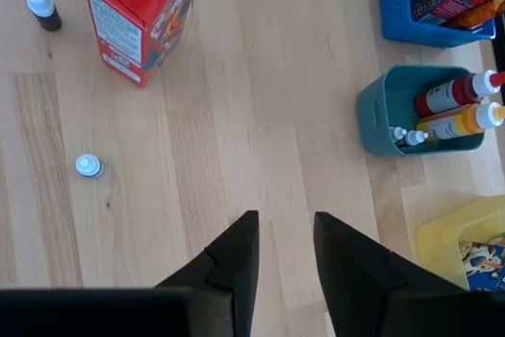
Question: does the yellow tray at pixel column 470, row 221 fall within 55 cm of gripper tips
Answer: Yep

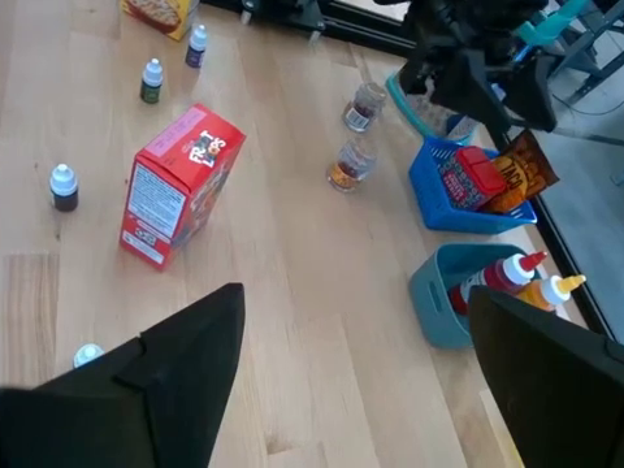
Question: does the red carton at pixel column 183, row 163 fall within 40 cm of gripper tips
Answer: Yep

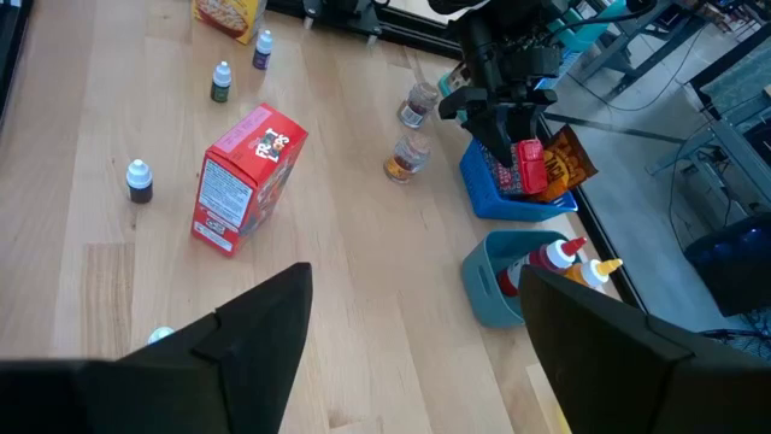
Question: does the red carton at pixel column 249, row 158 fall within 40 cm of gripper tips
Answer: Yep

